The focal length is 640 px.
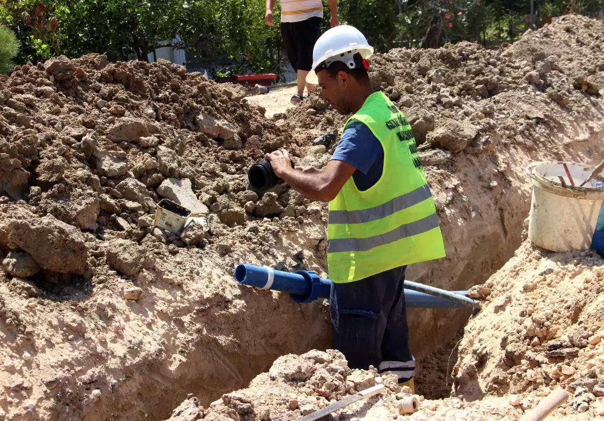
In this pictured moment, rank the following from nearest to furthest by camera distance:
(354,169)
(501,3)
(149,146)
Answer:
(354,169) → (149,146) → (501,3)

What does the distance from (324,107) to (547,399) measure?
12.9 ft

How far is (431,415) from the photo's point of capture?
2.88 m

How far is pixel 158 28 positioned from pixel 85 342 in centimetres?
688

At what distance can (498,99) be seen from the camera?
6781 mm

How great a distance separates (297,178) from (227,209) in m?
1.29

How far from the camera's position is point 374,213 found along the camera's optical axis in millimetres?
3477

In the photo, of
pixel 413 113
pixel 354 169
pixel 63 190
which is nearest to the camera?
pixel 354 169

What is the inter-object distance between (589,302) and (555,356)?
0.45 metres

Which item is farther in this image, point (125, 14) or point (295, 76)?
point (295, 76)

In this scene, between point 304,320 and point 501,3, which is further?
point 501,3

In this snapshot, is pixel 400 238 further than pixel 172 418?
Yes

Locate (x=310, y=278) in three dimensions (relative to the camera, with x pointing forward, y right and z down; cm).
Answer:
(401, 6, 42)

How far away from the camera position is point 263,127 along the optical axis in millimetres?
5539

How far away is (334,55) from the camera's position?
11.1 feet

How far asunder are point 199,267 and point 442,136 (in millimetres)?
2626

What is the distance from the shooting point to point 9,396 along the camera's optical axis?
2.95 metres

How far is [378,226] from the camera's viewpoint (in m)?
3.48

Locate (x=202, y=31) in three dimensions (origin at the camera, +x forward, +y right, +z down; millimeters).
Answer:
(9883, -1544, -2764)

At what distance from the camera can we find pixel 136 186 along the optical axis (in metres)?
4.28

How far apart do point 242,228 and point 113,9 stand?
5734mm

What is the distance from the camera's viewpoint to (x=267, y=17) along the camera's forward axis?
21.9ft

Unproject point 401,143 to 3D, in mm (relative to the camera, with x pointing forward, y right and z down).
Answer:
(3443, 535, -362)
